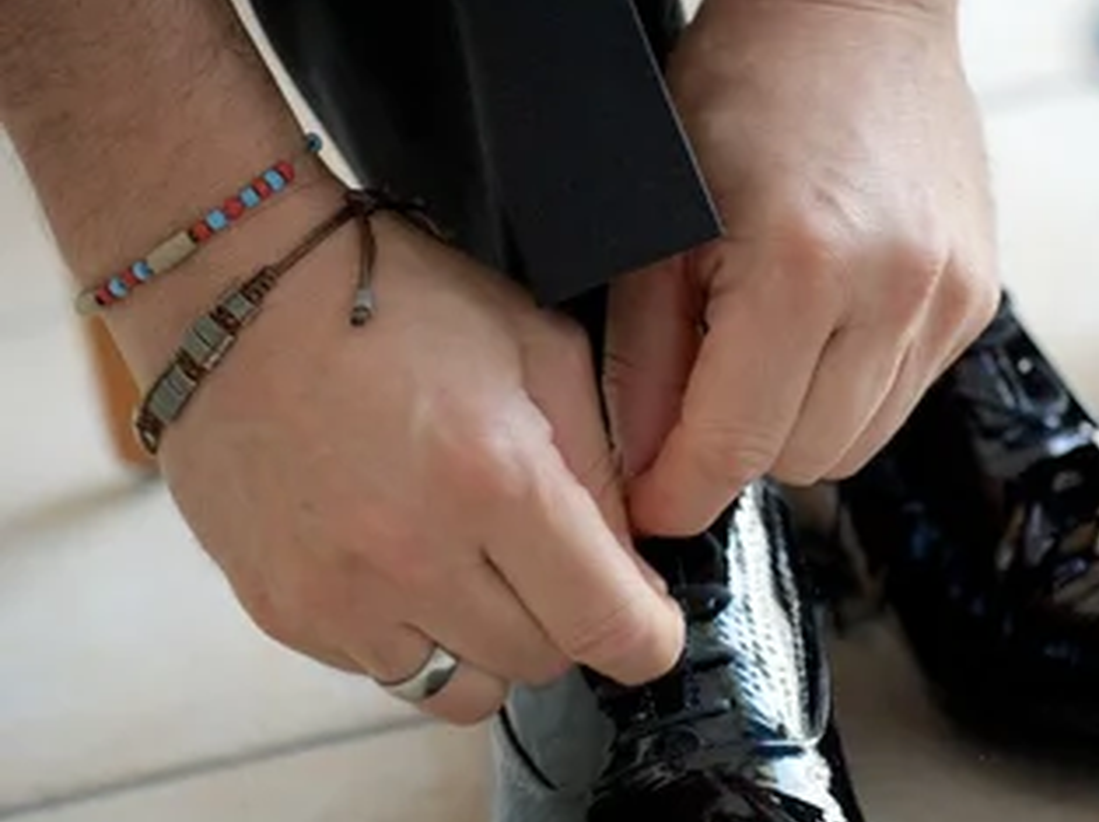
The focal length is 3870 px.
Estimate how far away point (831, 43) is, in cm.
90.5
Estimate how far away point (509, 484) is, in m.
0.840
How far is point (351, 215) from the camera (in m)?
0.866
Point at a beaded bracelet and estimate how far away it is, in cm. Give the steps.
Pixel: (250, 309)
Edges: (134, 417), (414, 201)
Size in pixels = √((414 - 134)² + (417 - 201)²) = 354 px
Actual size ≈ 7.8 cm
Distance = focal length · actual size / size in pixels = 3870 · 7.8 / 354 = 85.3 cm
